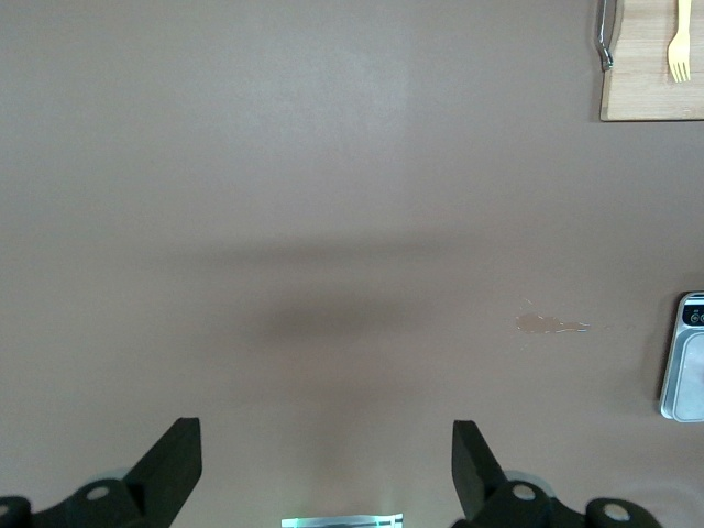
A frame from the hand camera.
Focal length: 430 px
**How much is the distance from the spot at (452,124) to the spot at (651,356)?
A. 464 mm B. 845 mm**
A.

**Tell me the distance between the camera and the spot at (306,57).
A. 504 mm B. 264 mm**
A.

**Tell which is farther away: the spot at (276,411) or the spot at (452,124).
A. the spot at (452,124) B. the spot at (276,411)**
B.

**At what distance from the camera does the spot at (651,356) appear?
A. 638 mm B. 1363 mm**
A.

